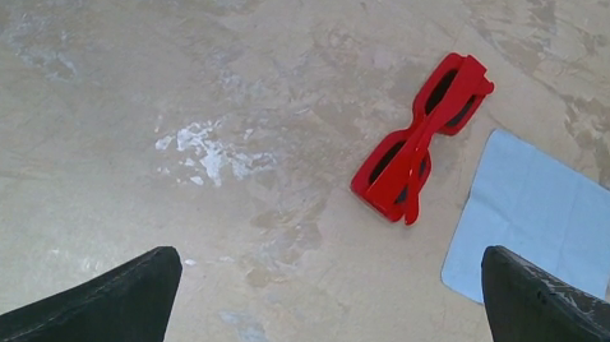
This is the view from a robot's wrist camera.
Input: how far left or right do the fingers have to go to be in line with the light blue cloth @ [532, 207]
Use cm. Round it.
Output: 15 right
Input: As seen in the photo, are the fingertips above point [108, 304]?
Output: yes
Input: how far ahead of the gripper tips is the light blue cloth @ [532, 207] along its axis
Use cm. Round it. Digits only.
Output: 16
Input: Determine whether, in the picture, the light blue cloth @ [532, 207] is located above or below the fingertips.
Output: above
